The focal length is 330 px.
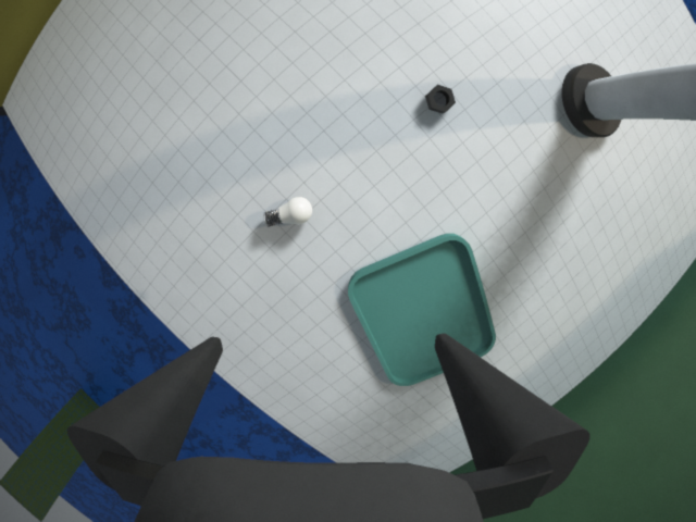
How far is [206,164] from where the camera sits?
1.063ft

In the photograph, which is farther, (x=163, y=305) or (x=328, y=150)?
(x=163, y=305)

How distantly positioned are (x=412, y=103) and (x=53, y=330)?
1.969m

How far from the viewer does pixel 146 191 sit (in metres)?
0.332

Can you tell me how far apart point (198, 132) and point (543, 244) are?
16.16 inches

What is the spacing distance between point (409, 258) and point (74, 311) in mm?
1660

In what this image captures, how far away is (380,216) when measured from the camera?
1.120ft

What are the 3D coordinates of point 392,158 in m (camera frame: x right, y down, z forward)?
(0.044, -0.104, 0.323)

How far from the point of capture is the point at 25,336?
1.291 m

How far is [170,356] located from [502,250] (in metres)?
1.392

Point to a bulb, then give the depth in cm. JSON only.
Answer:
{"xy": [289, 212], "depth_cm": 31.5}

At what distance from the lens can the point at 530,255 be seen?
353mm

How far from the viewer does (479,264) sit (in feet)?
1.171

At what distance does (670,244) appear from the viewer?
345 mm

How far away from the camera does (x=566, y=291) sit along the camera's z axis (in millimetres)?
368

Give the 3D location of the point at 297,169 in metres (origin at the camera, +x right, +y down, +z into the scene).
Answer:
(-0.051, -0.093, 0.327)

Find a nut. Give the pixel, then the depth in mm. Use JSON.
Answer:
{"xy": [448, 99], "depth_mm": 294}

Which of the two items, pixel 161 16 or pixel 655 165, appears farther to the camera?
pixel 655 165

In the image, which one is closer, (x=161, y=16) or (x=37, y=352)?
(x=161, y=16)

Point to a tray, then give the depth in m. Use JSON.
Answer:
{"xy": [422, 307], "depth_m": 0.370}
